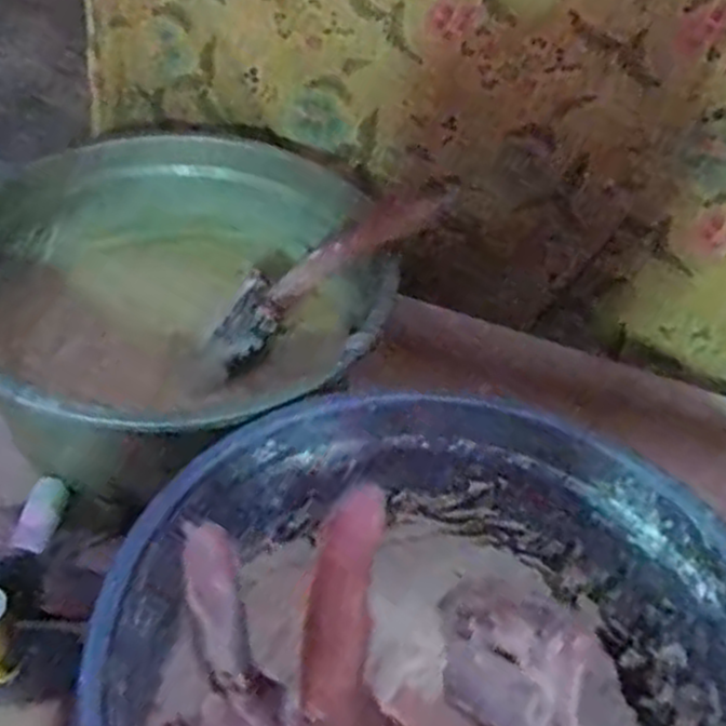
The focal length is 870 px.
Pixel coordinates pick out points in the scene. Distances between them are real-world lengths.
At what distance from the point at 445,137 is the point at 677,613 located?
20.88 inches

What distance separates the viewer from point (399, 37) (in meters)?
0.883

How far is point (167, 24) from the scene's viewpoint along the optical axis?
0.988m

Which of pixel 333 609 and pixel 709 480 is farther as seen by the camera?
pixel 709 480

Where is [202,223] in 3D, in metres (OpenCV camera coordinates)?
(-0.179, -0.156, 0.944)

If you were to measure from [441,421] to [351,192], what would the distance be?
0.345m

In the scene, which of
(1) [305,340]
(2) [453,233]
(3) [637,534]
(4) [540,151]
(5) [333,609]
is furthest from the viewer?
(2) [453,233]

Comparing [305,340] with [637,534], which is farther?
[305,340]

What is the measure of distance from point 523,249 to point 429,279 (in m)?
0.124

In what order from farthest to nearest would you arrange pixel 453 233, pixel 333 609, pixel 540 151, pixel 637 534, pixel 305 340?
1. pixel 453 233
2. pixel 540 151
3. pixel 305 340
4. pixel 637 534
5. pixel 333 609

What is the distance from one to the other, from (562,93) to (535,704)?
0.716m

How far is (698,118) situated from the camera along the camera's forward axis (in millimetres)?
854

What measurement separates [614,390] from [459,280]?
0.219 metres

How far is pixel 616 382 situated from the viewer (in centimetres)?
94.0

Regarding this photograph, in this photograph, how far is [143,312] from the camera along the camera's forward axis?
0.935 meters

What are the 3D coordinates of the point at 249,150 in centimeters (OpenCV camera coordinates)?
(-12.5, -23.4, 93.1)

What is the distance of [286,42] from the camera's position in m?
0.939

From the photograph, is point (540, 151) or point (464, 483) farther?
point (540, 151)

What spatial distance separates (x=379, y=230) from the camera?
0.796 metres

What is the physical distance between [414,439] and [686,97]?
0.442 metres

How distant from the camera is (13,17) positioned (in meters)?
1.278

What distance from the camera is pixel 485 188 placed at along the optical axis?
0.958m

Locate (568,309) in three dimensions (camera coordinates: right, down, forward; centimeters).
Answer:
(23.3, -6.3, 101.3)
